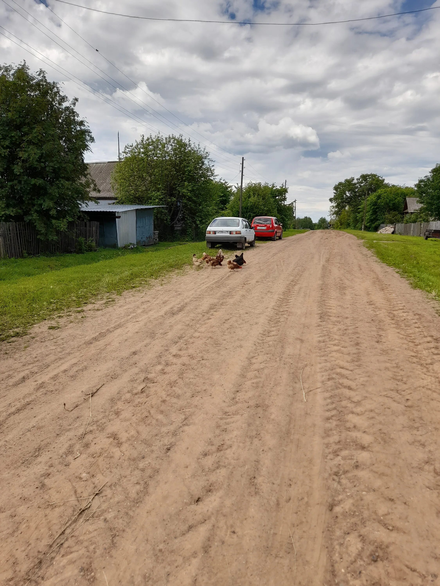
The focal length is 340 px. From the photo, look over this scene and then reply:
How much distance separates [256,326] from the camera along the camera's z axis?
569 centimetres

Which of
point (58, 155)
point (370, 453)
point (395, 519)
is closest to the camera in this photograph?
point (395, 519)

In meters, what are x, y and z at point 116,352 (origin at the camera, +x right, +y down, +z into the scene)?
(-1.46, 0.84, 4.79)

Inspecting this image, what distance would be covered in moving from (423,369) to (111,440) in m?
3.61

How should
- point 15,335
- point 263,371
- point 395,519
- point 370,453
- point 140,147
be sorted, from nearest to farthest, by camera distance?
point 395,519 < point 370,453 < point 263,371 < point 15,335 < point 140,147

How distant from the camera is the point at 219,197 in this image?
1961 inches

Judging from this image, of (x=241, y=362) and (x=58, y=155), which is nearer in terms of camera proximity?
(x=241, y=362)

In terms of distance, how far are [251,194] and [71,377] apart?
121 feet

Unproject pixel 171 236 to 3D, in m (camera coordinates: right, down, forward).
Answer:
(-4.29, -5.02, 30.42)

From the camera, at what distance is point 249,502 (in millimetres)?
2365

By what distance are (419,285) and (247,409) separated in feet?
23.5

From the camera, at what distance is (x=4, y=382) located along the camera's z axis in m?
4.06

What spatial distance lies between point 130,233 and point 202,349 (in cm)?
1936

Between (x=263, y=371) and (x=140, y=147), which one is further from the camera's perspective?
(x=140, y=147)

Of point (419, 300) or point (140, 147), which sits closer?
point (419, 300)

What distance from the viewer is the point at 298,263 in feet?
40.5

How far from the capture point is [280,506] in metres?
2.33

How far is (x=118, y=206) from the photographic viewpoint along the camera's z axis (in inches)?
912

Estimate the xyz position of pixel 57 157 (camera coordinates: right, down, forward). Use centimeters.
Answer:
(-722, -603, 1513)

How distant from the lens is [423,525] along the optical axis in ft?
7.06

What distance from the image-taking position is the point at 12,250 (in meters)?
14.6

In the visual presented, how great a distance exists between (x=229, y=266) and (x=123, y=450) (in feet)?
27.6

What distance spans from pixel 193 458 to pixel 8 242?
14960mm
